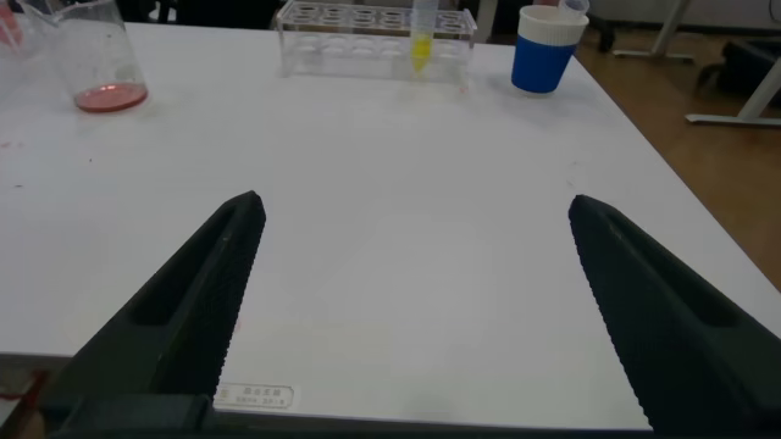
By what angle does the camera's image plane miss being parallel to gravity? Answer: 43°.
